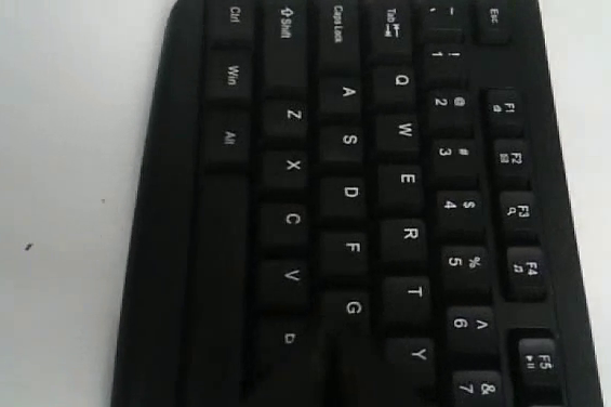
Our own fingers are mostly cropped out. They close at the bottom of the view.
**Question:** how far to the keyboard @ [353, 162] from the fingertips
In cm, please. No need to be exact.
**Answer:** ~8 centimeters

**Question:** How far are the fingers' ends from the key @ [286, 43] (cm)? No need to be exact.
**Answer:** ~12 centimeters

